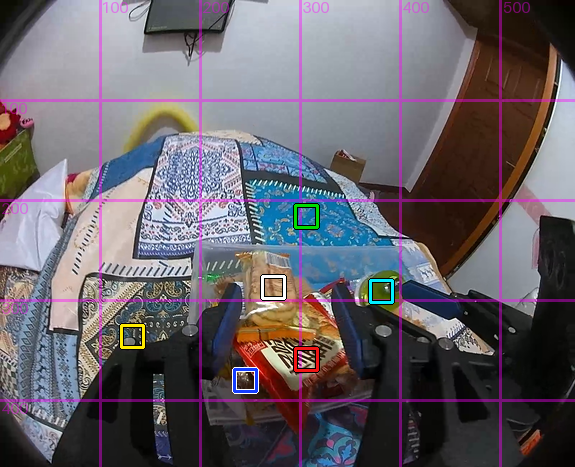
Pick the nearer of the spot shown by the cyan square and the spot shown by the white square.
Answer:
spot shown by the white square
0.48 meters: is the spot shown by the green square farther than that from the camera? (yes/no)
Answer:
no
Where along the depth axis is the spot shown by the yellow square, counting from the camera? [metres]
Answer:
0.180
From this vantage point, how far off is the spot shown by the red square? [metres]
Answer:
0.119
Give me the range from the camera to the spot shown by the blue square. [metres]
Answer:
0.112
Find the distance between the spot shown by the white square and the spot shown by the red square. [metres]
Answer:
0.056
